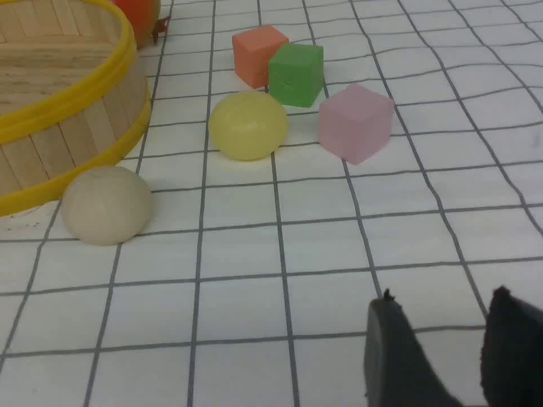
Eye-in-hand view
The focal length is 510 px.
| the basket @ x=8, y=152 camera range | 0.32 metres |
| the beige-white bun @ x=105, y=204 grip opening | 0.05 metres |
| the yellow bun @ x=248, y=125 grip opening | 0.06 metres |
